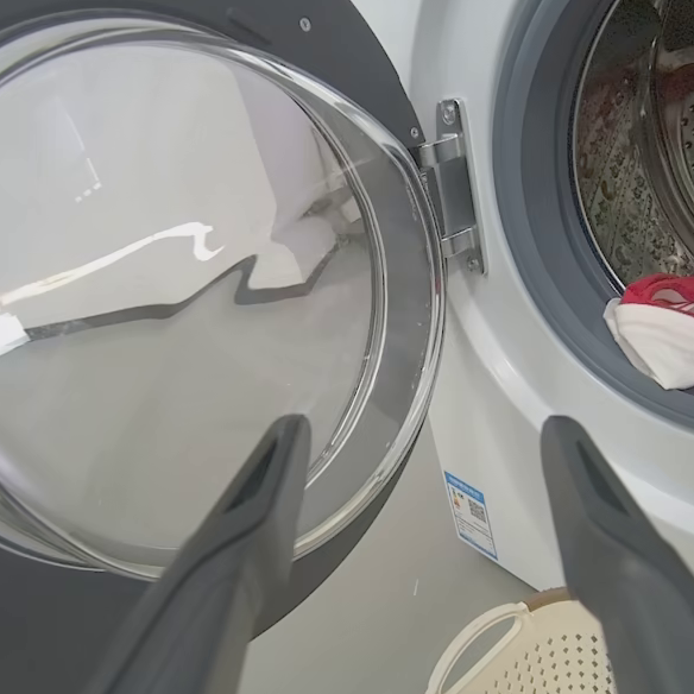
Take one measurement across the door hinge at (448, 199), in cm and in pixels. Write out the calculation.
Real span ≈ 11.2 cm
Edge pixels: (436, 110), (457, 257)
Apparent span = √((457 − 436)² + (257 − 110)²) = 148 px
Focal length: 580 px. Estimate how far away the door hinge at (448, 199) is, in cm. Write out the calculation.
Depth = focal length × real span / apparent span = 580 × 11.2 / 148 = 43.9 cm
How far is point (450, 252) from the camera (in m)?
0.47
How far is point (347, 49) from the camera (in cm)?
38.2
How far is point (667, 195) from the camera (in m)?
0.64
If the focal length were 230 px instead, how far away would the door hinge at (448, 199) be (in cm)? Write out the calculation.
Depth = focal length × real span / apparent span = 230 × 11.2 / 148 = 17.4 cm
